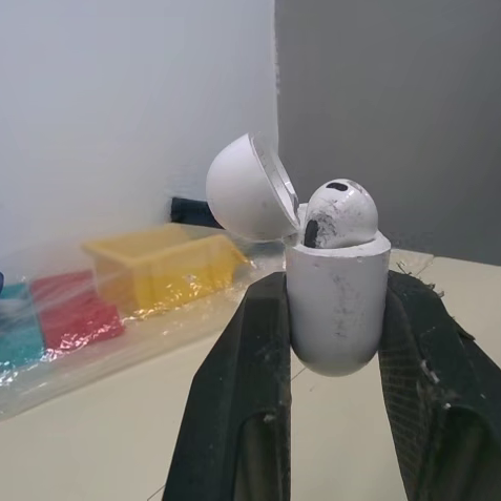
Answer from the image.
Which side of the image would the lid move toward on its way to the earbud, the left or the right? right
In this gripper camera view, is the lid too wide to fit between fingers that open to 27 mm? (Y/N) N
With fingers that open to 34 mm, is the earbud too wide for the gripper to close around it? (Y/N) N
